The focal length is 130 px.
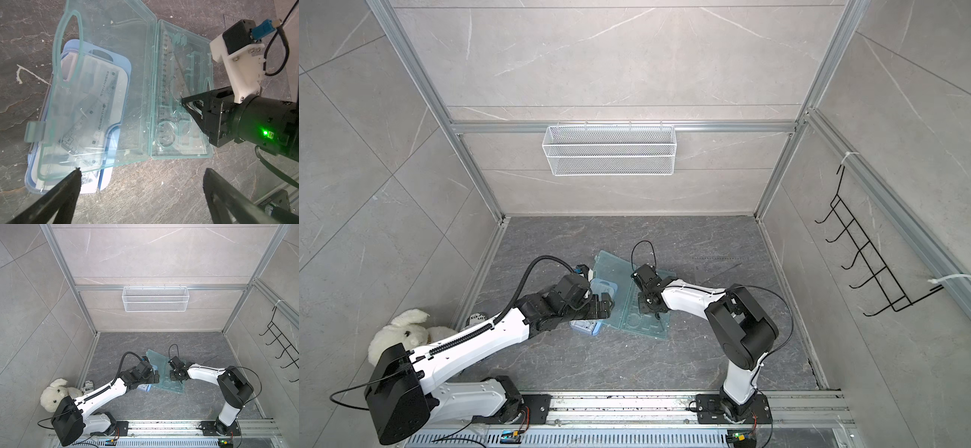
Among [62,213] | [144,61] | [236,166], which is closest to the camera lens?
[62,213]

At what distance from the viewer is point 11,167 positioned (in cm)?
15.3

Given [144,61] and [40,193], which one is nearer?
[40,193]

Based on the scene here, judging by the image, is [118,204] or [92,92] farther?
[118,204]

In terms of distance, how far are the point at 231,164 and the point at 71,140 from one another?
1.157 feet

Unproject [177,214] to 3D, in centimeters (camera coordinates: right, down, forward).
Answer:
(5.2, 18.3, 25.1)

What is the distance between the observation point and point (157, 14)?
0.855 ft

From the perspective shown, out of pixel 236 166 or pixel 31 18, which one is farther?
pixel 236 166

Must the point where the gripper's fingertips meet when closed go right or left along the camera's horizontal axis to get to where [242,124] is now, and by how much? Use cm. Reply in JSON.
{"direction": "right", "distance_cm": 11.9}

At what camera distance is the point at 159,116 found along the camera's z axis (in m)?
0.247

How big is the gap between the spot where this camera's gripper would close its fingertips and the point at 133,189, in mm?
144

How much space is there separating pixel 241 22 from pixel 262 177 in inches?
15.80

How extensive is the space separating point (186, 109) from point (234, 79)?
0.096 metres

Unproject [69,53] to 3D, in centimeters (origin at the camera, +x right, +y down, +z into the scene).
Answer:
(-11.5, -7.8, 17.0)

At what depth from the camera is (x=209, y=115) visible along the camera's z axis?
174 mm

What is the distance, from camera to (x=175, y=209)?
25.0 centimetres

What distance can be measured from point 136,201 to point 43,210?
189 millimetres

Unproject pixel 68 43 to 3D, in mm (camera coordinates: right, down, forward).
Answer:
(-125, -100, 183)

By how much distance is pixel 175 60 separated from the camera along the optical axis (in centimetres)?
27.2

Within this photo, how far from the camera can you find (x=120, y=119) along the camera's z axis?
19.6cm

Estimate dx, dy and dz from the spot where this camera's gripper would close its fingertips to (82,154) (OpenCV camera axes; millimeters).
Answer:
(-89, 9, 77)

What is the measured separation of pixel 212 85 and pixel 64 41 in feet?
1.036

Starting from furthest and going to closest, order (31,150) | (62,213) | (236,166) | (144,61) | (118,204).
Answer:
(236,166) > (144,61) > (118,204) > (31,150) > (62,213)

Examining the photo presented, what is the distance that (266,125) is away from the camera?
0.142 meters

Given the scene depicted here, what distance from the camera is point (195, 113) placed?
22.5 cm

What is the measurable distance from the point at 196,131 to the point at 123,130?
16.5 cm

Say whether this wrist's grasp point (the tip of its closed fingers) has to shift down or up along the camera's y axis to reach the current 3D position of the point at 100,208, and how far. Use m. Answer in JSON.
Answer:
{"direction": "down", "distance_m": 0.091}
